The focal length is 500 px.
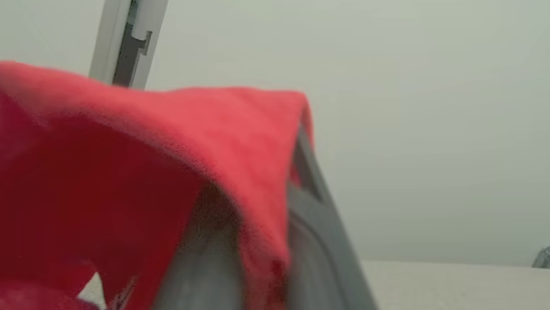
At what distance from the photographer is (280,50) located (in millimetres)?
726

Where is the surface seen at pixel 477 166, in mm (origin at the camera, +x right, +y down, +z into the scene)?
(410, 22, 1018)

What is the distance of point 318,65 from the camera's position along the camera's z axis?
0.762m

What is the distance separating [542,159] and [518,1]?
1.316ft

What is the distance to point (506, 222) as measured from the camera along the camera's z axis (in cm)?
114.9

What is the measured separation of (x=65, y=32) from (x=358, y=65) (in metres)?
0.440

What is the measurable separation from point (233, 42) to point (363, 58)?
0.224 meters

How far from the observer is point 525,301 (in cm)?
55.5

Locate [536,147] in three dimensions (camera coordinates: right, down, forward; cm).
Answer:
(56.1, -1.7, 106.6)

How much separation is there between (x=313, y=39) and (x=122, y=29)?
280mm

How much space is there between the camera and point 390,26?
77.9cm

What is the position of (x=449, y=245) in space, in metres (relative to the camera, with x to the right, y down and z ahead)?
(0.379, 0.193, 1.104)

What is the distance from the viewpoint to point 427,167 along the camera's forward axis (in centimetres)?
96.6

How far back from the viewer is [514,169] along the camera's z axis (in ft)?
3.515

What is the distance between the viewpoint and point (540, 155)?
1085mm

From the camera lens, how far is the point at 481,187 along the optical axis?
1.054 m
